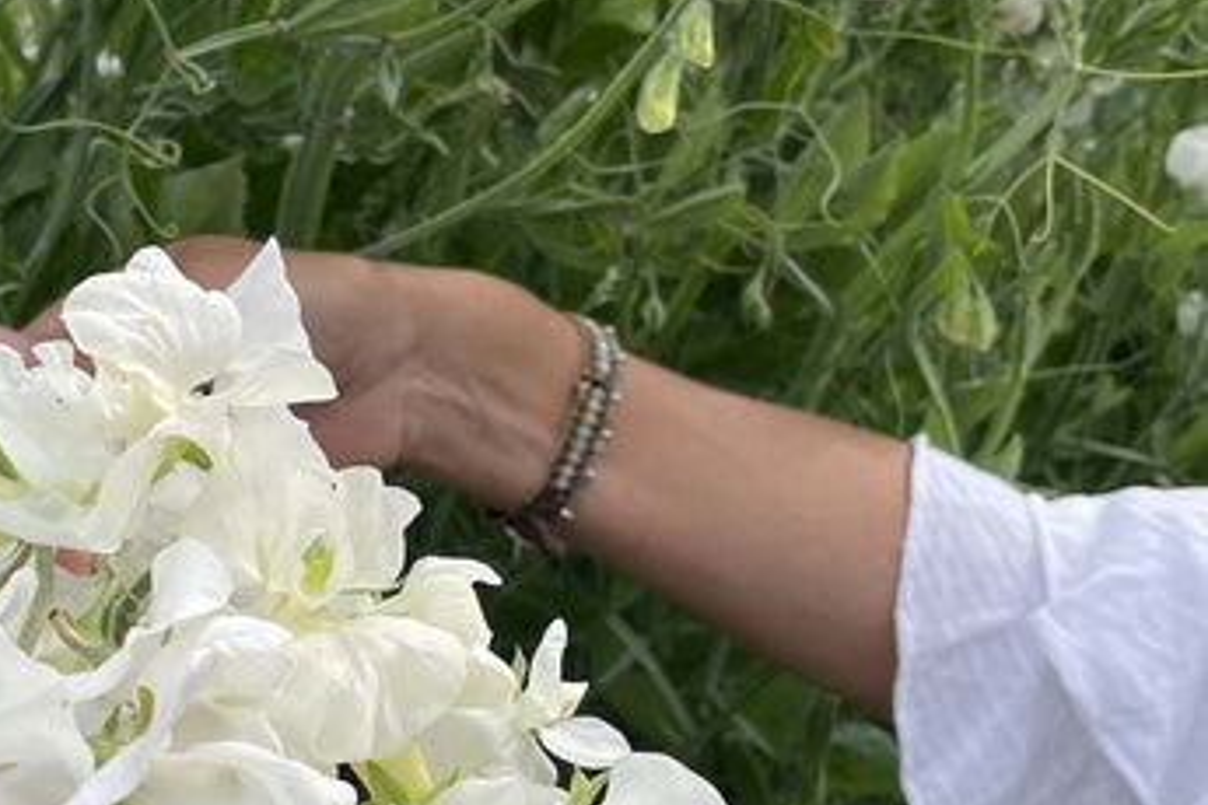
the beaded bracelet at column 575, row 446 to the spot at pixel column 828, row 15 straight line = 13.1 cm
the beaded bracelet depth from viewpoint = 99.4 cm
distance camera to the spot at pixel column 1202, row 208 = 105.2 cm
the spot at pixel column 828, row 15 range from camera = 95.7 cm
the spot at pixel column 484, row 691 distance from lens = 63.7 cm
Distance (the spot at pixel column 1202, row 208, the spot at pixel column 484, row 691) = 49.7 cm
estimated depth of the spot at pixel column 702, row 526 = 101.6 cm
